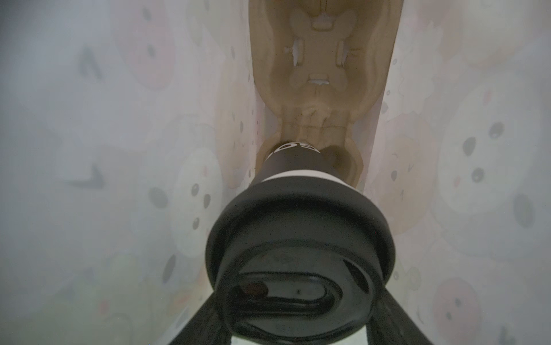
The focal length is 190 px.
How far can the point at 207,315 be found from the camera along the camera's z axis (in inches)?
2.74

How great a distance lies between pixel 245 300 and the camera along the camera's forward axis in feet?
0.235

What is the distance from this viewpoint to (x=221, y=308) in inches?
2.63

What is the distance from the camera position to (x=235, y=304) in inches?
2.75

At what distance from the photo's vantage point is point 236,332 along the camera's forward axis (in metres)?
0.072

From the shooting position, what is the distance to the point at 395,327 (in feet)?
0.206
